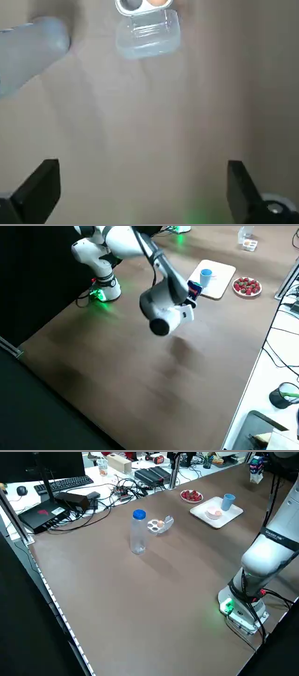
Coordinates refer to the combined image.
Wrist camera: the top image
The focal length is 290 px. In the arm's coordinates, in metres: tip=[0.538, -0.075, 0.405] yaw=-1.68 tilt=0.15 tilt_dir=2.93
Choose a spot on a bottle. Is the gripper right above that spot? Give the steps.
Bottle: pixel (5, 58)
Spot straight below the gripper: (160, 54)
Offset right in the picture ≈ -0.193 m
Offset up in the picture ≈ 0.014 m
Picture right, in the arm's axes = (cos(yaw), sin(yaw)) = (cos(-1.68), sin(-1.68)) = (-0.109, -0.994)
Picture up, in the arm's axes = (-sin(yaw), cos(yaw)) = (0.994, -0.109)
Move = offset right · picture right + offset up · picture up = -0.193 · (-0.109, -0.994) + 0.014 · (0.994, -0.109) = (0.035, 0.190) m
New position = tip + move = (0.538, -0.075) + (0.035, 0.190) = (0.573, 0.115) m
Length of the move = √(0.035² + 0.190²) = 0.193 m
Lined up (within 0.02 m)? 0.193 ≥ 0.02, so no
